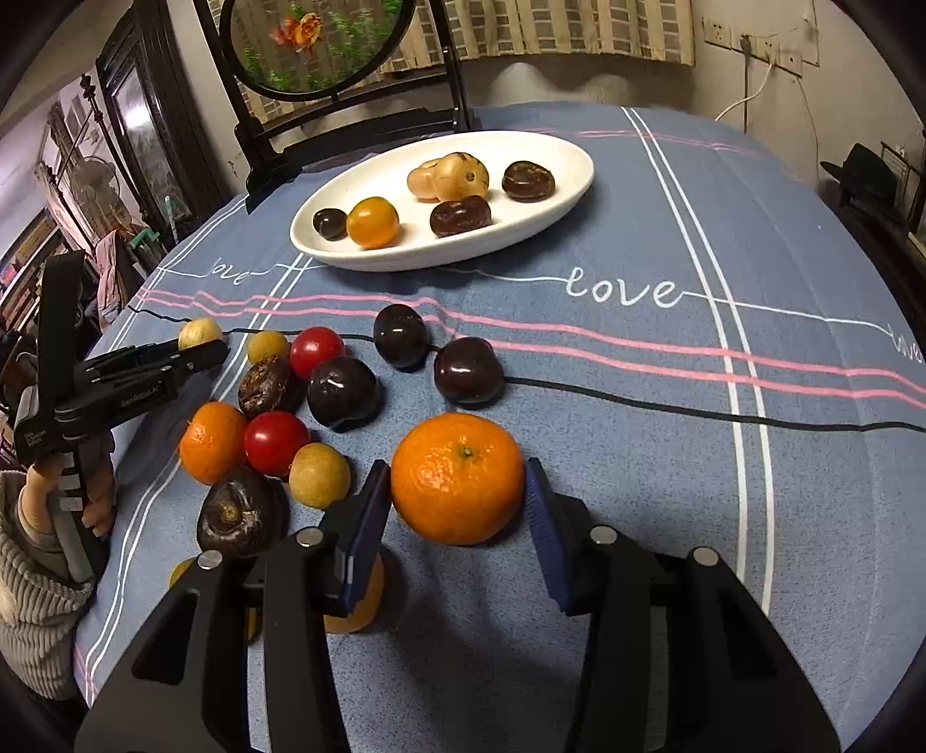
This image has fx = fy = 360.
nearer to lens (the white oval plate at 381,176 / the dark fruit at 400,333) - The dark fruit
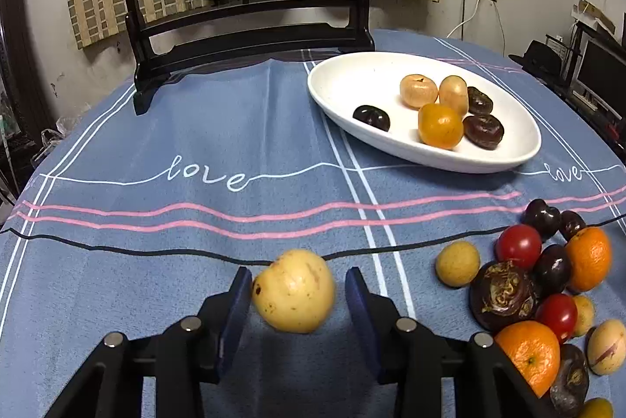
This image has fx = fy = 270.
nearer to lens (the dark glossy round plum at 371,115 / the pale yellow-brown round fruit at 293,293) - The pale yellow-brown round fruit
